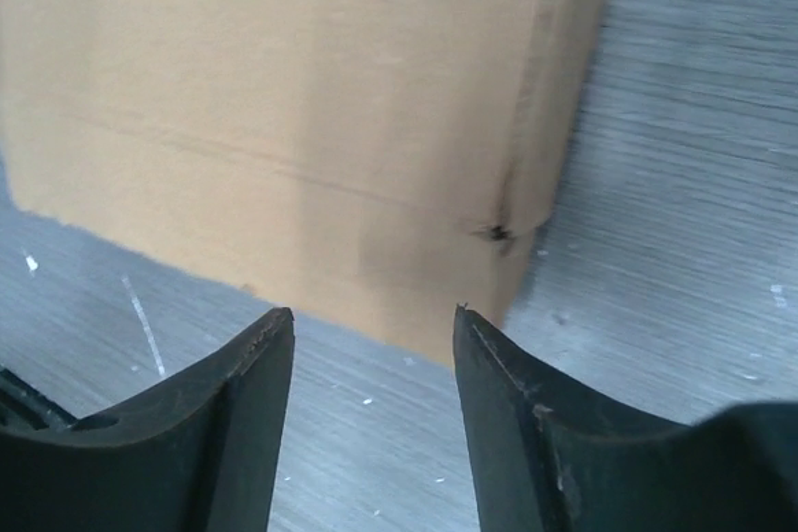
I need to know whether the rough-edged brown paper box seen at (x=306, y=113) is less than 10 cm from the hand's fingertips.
Yes.

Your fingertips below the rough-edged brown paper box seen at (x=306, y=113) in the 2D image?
Yes.

